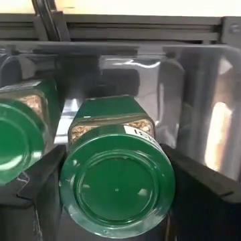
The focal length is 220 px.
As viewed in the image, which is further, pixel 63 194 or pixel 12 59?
pixel 12 59

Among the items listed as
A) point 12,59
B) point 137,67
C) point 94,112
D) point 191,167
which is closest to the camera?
point 191,167

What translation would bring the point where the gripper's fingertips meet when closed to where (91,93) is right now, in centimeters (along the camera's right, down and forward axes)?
(-2.7, -4.4, 10.2)

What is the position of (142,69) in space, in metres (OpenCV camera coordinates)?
(0.020, -0.049, 0.214)

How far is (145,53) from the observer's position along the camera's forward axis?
0.679ft

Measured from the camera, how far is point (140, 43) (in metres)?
0.196

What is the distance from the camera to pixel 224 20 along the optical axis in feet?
0.653

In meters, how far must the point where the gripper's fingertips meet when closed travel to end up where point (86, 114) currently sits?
0.028

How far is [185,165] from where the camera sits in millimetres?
84

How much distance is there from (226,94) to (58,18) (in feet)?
0.558

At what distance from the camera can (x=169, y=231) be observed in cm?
27.7

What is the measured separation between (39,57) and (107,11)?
0.237 ft

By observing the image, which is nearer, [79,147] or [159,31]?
[79,147]

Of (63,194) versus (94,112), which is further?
(94,112)

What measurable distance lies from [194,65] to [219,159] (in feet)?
0.363

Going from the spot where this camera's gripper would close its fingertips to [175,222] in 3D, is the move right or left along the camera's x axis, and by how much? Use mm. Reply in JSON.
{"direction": "right", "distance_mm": 23}

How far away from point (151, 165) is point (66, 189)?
0.114 feet

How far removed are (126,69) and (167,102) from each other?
0.183 feet

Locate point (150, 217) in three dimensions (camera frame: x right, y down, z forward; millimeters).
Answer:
(12, 39, 90)

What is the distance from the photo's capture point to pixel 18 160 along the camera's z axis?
0.108 metres

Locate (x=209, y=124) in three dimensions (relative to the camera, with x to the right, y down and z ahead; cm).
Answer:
(8.9, 0.4, 23.0)

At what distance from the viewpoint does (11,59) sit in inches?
7.33

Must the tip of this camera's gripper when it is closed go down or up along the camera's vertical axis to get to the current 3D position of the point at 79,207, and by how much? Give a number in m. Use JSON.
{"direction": "down", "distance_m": 0.017}

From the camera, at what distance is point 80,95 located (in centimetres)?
21.0

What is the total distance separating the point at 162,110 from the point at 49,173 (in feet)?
0.579

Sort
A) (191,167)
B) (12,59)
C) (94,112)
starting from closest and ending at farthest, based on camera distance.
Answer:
(191,167)
(94,112)
(12,59)

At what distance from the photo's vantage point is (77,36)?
0.609 ft
